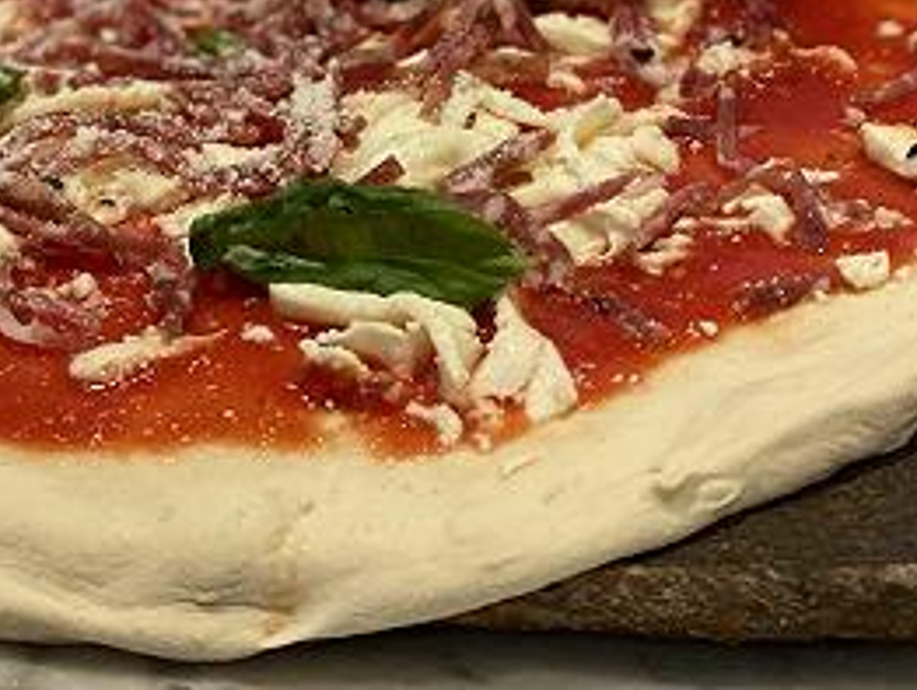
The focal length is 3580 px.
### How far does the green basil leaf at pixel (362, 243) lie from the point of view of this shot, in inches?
around 27.4 inches

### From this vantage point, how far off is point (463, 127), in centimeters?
around 73.8 centimeters

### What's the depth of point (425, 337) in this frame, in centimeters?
around 68.0 centimeters

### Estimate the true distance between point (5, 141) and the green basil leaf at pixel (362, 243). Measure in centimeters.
around 9.1 centimeters

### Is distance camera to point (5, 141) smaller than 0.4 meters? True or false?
false

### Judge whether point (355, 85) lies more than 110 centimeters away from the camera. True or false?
false

